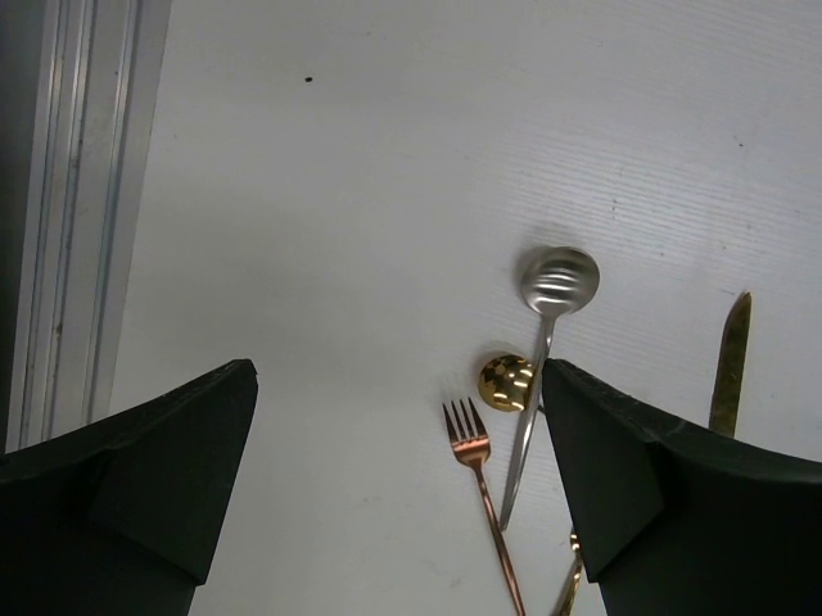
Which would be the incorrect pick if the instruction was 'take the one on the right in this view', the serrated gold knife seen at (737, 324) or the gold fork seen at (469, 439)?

the gold fork

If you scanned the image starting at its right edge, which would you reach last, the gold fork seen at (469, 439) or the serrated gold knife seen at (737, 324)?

the gold fork

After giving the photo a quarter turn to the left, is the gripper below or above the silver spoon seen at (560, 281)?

below

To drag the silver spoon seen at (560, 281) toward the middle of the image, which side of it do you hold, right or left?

left

